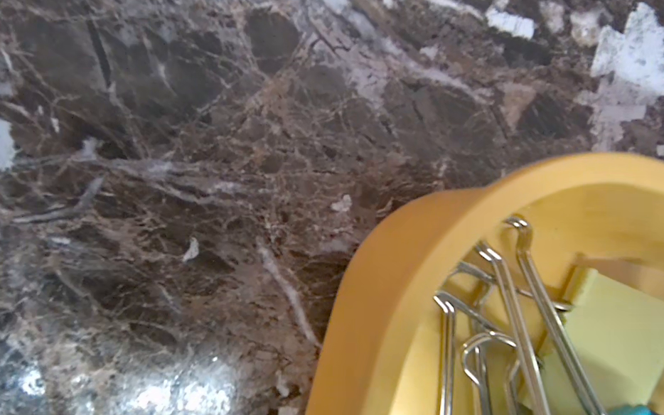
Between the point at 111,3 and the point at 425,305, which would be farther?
the point at 111,3

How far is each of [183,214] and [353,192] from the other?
0.053 meters

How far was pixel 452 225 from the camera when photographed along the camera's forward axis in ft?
0.291

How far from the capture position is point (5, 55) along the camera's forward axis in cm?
12.2

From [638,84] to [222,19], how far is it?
14.6cm

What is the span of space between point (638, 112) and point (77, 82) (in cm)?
18.6

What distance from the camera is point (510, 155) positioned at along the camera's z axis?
0.167m

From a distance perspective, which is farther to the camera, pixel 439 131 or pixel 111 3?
pixel 439 131

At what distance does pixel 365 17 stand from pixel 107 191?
0.090 metres

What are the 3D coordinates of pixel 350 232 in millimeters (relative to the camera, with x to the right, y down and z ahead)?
(5, 8, 153)

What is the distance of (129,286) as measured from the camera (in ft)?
0.443

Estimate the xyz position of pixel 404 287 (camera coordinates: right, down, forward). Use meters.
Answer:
(0.013, 0.014, 0.088)

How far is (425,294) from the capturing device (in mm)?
87

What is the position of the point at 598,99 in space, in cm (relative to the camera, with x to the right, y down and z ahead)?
(9.2, -3.4, 17.5)

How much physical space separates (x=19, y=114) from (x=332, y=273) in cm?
9.8

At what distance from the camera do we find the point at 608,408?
0.517ft

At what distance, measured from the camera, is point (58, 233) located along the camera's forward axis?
0.128m

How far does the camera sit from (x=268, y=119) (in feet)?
0.470

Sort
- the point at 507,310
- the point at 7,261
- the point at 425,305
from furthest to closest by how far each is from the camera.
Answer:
the point at 507,310 → the point at 7,261 → the point at 425,305

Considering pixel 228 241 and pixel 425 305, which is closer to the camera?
pixel 425 305

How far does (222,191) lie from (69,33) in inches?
2.23

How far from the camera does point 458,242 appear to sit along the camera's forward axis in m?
0.088

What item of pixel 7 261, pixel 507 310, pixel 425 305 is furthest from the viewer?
pixel 507 310
